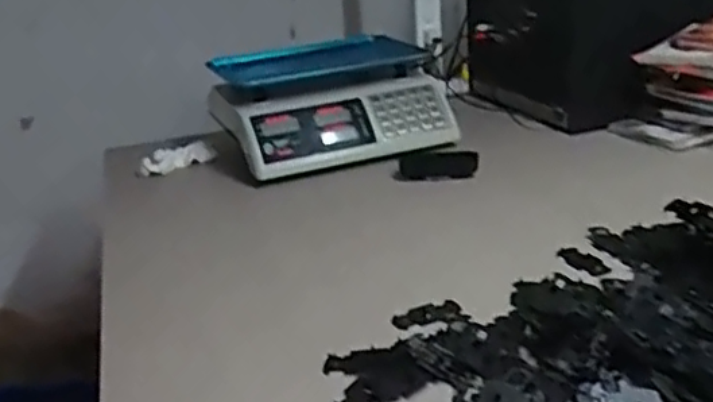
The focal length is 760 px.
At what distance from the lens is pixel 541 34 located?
121.9 centimetres

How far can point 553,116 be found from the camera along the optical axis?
3.988 ft

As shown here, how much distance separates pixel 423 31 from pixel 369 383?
910 mm

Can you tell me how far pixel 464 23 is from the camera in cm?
143.9

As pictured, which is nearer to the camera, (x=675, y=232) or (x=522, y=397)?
(x=522, y=397)

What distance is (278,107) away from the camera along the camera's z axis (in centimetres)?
114.7

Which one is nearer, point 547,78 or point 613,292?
point 613,292

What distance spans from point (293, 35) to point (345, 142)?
0.789 m

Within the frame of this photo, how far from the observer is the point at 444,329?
676 mm

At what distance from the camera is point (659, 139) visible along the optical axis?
111.3 centimetres

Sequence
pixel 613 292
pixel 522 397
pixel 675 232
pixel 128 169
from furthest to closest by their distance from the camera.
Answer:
1. pixel 128 169
2. pixel 675 232
3. pixel 613 292
4. pixel 522 397

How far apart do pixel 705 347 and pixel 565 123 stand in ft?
2.343

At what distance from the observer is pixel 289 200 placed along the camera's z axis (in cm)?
106.5

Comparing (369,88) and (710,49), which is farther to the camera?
(369,88)

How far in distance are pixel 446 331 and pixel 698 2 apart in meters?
0.826

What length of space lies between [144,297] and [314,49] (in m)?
0.836

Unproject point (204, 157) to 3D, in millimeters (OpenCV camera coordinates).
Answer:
(-248, -71, 1246)

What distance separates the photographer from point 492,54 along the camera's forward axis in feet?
4.518

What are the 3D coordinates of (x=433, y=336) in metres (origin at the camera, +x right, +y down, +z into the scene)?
(0.067, 0.118, 0.666)

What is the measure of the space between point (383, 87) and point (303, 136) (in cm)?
16.2

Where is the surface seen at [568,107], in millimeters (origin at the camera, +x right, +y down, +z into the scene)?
(333, -147, 1201)

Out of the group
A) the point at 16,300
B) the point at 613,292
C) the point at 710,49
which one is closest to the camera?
the point at 613,292

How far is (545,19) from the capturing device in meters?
1.201
